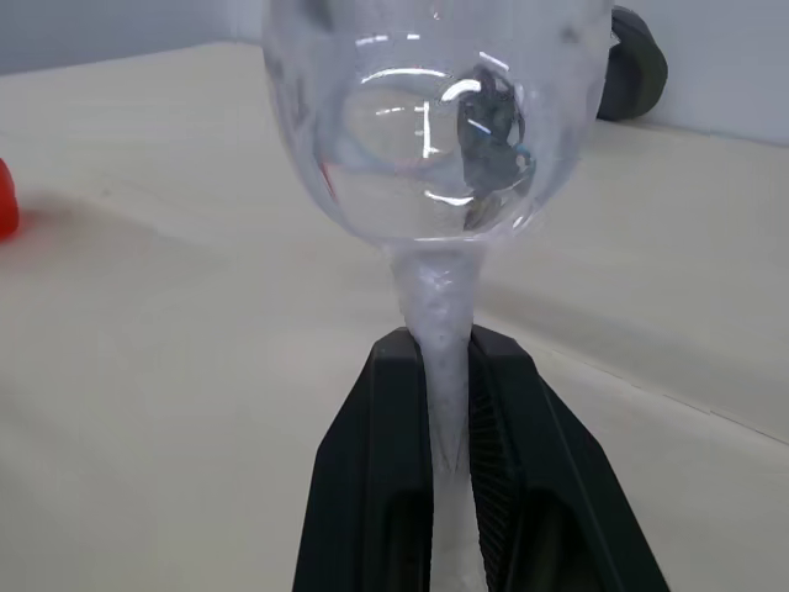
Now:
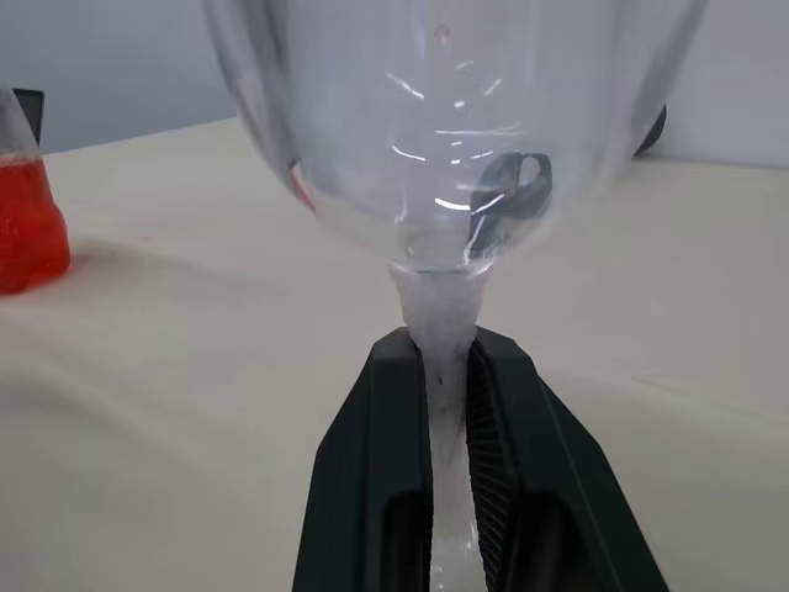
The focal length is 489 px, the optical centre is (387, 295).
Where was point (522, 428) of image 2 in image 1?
on the gripper
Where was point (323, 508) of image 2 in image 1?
on the gripper
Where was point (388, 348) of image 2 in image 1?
on the gripper
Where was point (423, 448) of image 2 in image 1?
on the gripper
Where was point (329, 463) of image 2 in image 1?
on the gripper
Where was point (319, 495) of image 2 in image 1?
on the gripper
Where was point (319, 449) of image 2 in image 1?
on the gripper
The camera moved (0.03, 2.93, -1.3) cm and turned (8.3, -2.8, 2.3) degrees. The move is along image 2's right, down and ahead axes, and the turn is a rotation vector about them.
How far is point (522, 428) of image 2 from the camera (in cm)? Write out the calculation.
Same point in image 1: it moves with the camera, so can't triangulate
Depth by eye: about 6.5 cm
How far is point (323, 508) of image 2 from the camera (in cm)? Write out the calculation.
Same point in image 1: it moves with the camera, so can't triangulate
Depth by eye: about 5.9 cm
